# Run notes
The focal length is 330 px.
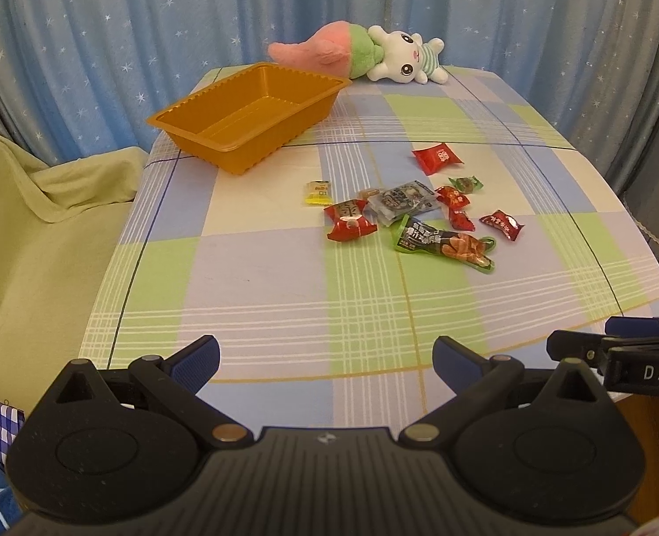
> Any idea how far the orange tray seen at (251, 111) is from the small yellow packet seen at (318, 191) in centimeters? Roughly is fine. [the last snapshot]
That's roughly 27 centimetres.
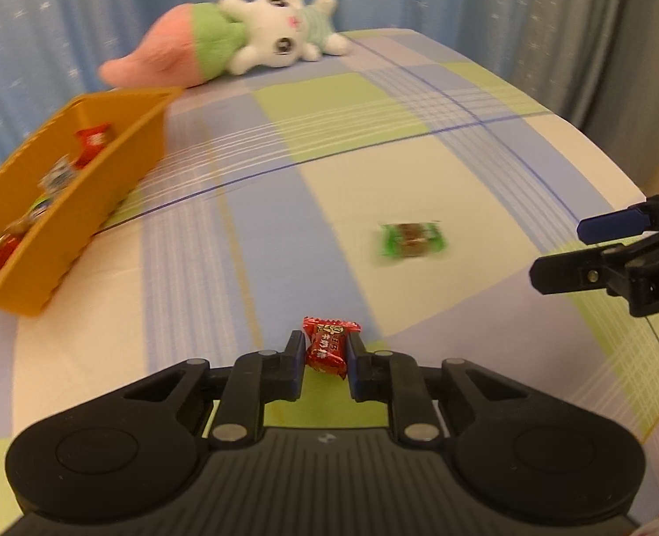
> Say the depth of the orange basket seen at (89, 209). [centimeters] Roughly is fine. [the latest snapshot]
About 21 centimetres.
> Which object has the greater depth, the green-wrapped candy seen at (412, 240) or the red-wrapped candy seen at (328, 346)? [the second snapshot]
The green-wrapped candy is further.
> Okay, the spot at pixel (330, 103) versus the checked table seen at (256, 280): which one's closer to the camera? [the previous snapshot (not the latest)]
The closer one is the checked table seen at (256, 280).
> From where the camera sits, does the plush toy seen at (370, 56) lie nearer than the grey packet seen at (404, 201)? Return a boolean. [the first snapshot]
false
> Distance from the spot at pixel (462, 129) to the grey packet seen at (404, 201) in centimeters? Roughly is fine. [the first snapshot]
It comes to 26 centimetres.
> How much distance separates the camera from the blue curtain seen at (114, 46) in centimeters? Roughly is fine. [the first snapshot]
61 centimetres.
